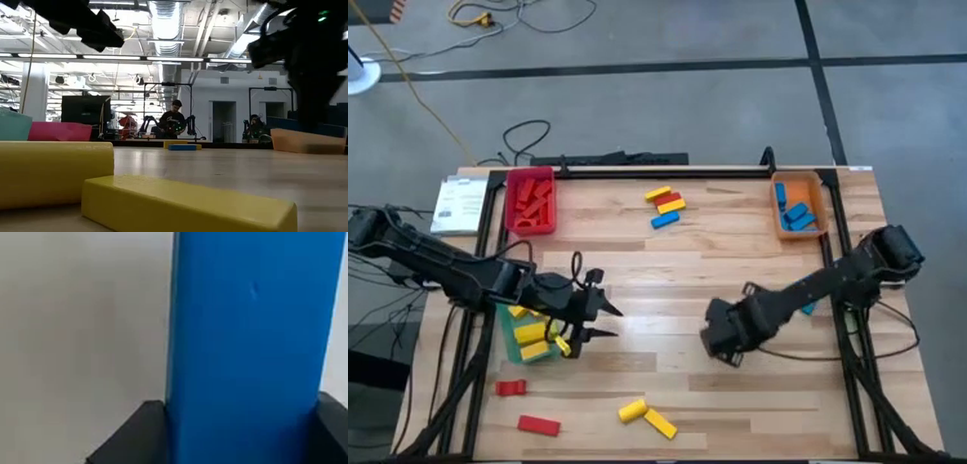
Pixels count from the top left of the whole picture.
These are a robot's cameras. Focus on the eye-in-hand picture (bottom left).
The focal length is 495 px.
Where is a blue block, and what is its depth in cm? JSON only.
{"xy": [254, 387], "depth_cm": 9.0}
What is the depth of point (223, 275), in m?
0.083
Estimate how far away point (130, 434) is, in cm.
8.5
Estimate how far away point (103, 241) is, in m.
0.143
